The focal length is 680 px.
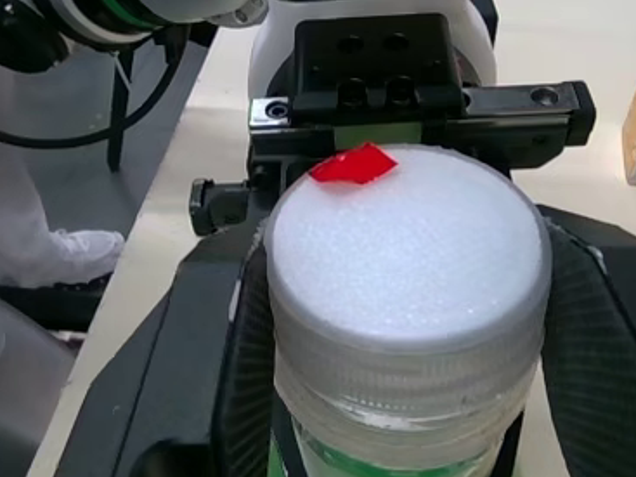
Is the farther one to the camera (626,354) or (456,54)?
(456,54)

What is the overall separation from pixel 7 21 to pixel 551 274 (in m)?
0.272

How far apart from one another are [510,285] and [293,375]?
31 mm

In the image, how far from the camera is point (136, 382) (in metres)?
0.067

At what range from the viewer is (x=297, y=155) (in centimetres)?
14.1

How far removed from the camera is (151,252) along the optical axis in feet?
1.134

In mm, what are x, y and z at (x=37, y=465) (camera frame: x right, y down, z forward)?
(-108, 87, 271)

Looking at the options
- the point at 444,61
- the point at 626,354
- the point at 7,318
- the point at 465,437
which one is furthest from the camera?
the point at 7,318

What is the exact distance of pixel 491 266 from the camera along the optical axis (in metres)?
0.082

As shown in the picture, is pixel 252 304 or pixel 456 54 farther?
pixel 456 54

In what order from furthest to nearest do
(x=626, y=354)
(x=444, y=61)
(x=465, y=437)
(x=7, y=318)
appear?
1. (x=7, y=318)
2. (x=444, y=61)
3. (x=465, y=437)
4. (x=626, y=354)

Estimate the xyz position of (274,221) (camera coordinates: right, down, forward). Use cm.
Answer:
(-0.6, -0.2, 9.2)

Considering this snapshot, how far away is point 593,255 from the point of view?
77mm

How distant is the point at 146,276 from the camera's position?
335 millimetres

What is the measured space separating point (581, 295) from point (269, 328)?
0.038m

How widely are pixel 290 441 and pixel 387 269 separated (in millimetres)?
56

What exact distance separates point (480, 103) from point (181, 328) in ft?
0.311

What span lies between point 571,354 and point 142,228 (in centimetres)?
30.0

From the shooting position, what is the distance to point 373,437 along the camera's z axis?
91 millimetres

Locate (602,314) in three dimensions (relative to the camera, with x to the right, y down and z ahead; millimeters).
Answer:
(30, 8, 73)

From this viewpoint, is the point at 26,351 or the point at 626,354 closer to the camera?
the point at 626,354

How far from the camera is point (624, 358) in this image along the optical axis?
0.067 metres

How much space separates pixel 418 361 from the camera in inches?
3.05
